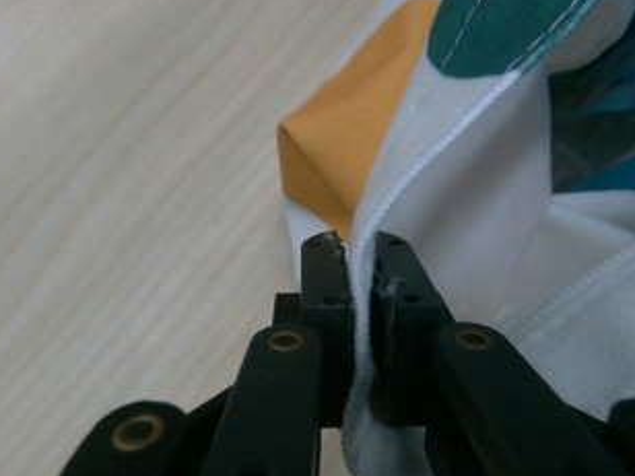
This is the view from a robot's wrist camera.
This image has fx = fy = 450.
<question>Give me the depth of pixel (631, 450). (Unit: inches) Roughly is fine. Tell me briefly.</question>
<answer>The range from the camera to pixel (631, 450) is 2in.</answer>
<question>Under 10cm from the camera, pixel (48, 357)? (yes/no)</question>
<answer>no</answer>
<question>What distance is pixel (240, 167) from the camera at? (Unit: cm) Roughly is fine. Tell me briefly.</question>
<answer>From where the picture was taken, pixel (240, 167) is about 19cm away.</answer>
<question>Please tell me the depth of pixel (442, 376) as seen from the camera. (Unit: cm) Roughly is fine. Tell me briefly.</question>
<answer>Pixel (442, 376) is at a depth of 7cm.</answer>
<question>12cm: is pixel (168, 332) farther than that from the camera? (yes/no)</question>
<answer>yes</answer>
